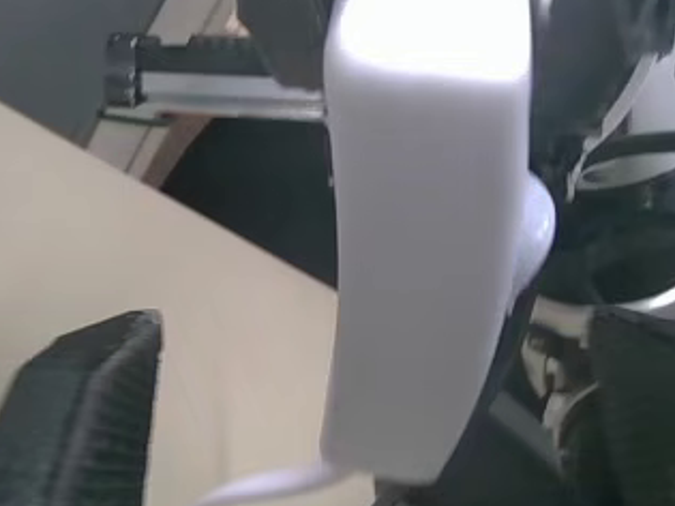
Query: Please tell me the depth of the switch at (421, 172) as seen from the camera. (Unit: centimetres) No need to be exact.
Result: ~6 cm
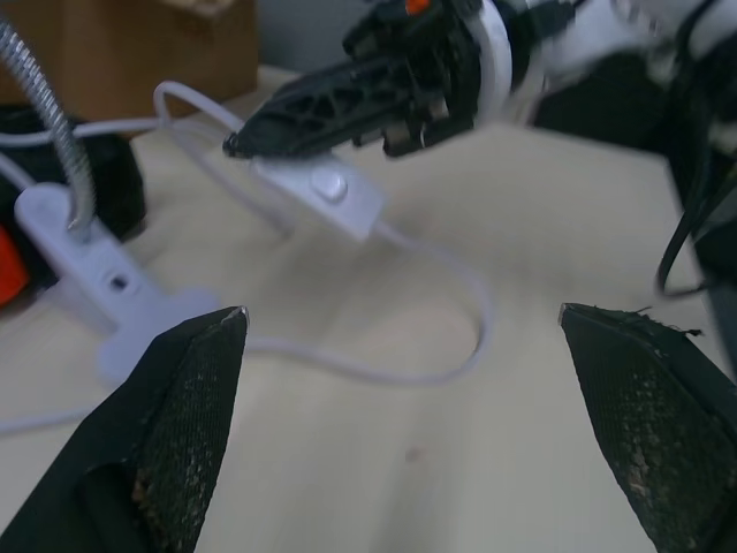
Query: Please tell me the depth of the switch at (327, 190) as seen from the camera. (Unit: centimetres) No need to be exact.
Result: ~19 cm
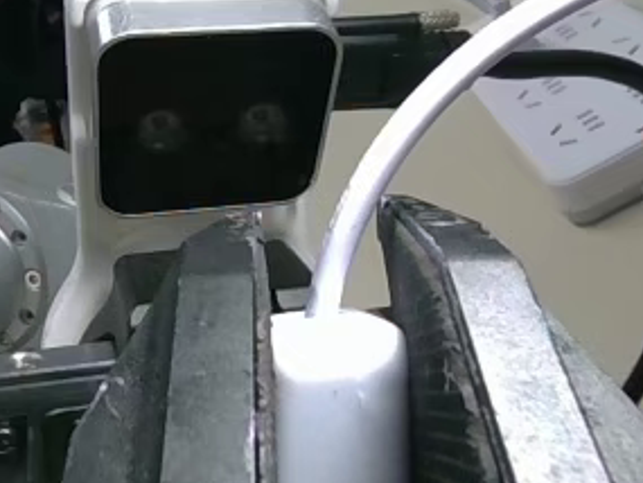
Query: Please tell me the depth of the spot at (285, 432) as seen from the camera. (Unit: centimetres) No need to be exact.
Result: ~8 cm
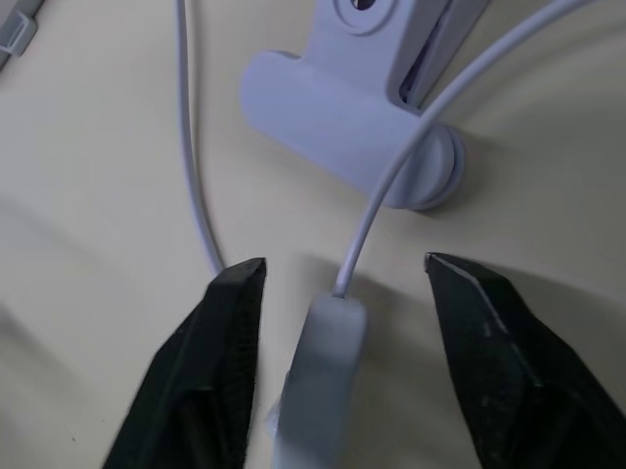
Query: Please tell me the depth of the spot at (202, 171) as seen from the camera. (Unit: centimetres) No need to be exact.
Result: ~15 cm
